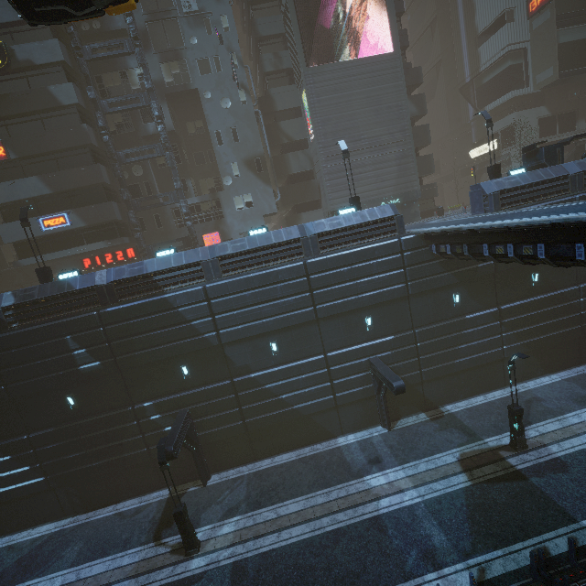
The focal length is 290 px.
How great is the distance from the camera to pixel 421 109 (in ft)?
100.0

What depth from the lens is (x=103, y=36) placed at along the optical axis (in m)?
25.2

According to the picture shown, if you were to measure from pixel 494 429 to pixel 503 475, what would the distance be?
11.0 feet

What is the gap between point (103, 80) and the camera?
25375 millimetres

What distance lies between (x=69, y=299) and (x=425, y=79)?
63.9 metres

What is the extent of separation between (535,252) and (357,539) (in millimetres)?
14152

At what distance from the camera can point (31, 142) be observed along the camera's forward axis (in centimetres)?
2281

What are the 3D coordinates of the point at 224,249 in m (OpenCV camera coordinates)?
(-4.03, -2.57, 17.30)

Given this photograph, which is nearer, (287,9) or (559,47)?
(287,9)

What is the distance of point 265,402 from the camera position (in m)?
18.4

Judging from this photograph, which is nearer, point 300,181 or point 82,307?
point 82,307

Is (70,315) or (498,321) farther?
(498,321)

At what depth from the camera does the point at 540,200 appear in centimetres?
1969

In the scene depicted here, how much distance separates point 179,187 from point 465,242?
2232 centimetres

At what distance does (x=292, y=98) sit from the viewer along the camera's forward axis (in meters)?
28.8

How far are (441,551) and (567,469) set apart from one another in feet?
25.0

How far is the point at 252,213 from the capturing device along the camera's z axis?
2859 centimetres

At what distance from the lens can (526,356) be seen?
1373 cm

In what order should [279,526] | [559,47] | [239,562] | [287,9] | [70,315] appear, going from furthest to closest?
[559,47], [287,9], [70,315], [279,526], [239,562]

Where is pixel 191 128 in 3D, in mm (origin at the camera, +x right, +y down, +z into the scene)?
(-10667, -17328, 30891)

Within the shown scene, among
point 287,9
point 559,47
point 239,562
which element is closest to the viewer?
point 239,562

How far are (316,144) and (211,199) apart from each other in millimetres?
11030

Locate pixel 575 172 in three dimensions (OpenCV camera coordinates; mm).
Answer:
(18528, -7898, 19219)
